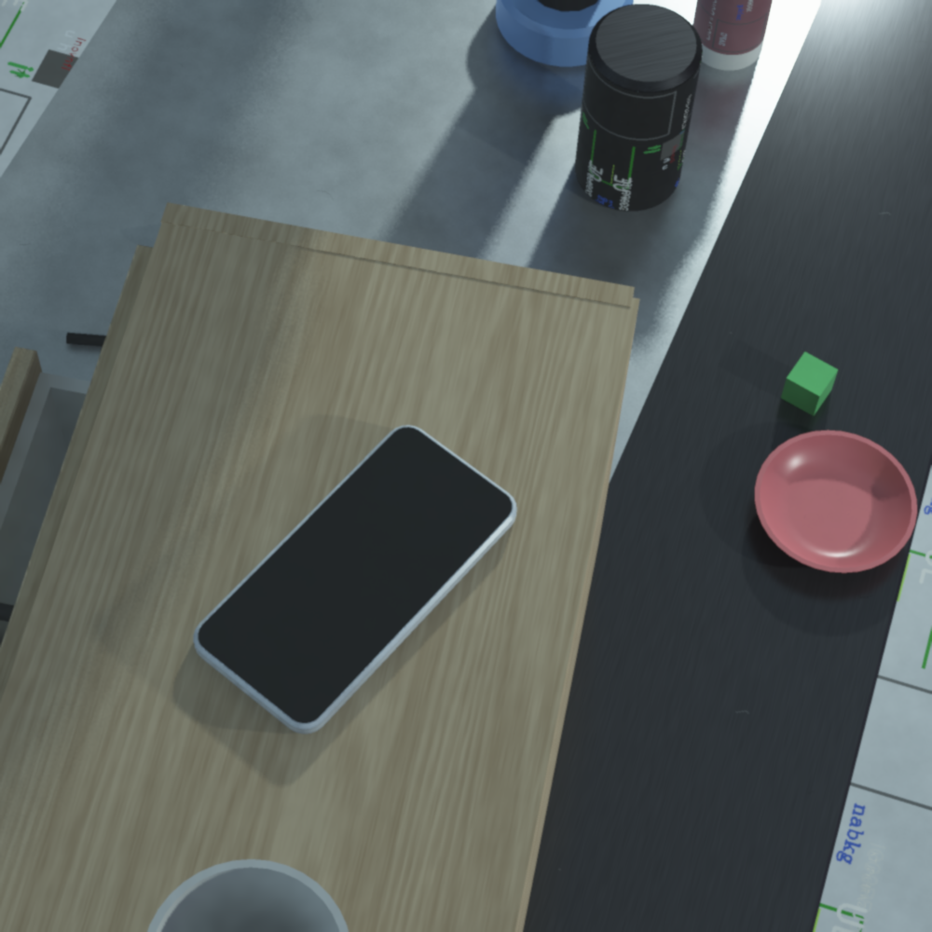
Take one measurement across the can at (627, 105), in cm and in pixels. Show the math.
Actual span ≈ 6.5 cm
Opposite edges: (582, 99), (691, 115)
Span in the image = √((691 - 582)² + (115 - 99)²) = 110 px
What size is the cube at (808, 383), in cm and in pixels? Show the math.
Actual span ≈ 3.0 cm
Opposite edges: (796, 405), (821, 360)
Span in the image = √((821 - 796)² + (405 - 360)²) = 51 px
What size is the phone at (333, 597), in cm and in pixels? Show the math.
Actual span ≈ 14.4 cm
Opposite edges: (245, 692), (462, 460)
Span in the image = √((462 - 245)² + (692 - 460)²) = 318 px
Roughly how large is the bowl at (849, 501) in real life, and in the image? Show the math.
Actual span ≈ 9.1 cm
Opposite edges: (755, 501), (916, 501)
Span in the image = 916 - 755 = 161 px
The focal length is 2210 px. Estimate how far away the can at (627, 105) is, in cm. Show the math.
Depth = focal length · actual span / span in the image = 2210 · 6.5 / 110 = 130.6 cm
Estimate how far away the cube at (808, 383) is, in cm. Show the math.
Depth = focal length · actual span / span in the image = 2210 · 3.0 / 51 = 130.0 cm
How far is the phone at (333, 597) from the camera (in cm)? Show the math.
Depth = focal length · actual span / span in the image = 2210 · 14.4 / 318 = 100.1 cm
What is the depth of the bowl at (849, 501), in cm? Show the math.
Depth = focal length · actual span / span in the image = 2210 · 9.1 / 161 = 124.9 cm
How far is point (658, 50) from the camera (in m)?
1.269
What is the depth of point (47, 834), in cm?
89.7
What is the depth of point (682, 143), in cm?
132.6
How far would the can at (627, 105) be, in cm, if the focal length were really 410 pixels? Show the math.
Depth = focal length · actual span / span in the image = 410 · 6.5 / 110 = 24.2 cm
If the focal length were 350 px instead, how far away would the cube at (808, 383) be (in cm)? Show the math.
Depth = focal length · actual span / span in the image = 350 · 3.0 / 51 = 20.6 cm
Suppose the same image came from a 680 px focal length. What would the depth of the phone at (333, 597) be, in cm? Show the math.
Depth = focal length · actual span / span in the image = 680 · 14.4 / 318 = 30.8 cm
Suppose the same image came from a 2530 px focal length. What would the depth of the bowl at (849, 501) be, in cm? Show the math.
Depth = focal length · actual span / span in the image = 2530 · 9.1 / 161 = 143.0 cm
